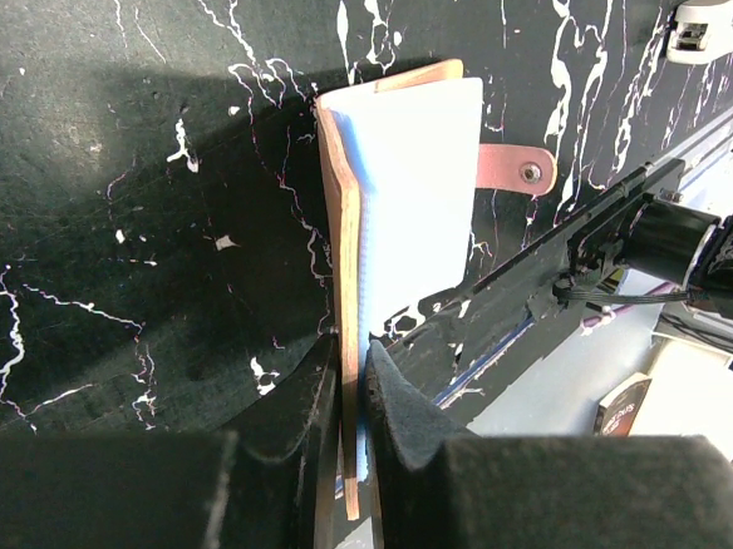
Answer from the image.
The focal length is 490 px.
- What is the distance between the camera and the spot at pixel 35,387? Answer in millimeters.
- 139 millimetres
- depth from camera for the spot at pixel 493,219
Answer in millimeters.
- 281 millimetres
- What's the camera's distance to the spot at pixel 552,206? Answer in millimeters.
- 326 millimetres
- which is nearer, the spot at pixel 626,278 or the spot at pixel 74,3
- the spot at pixel 74,3
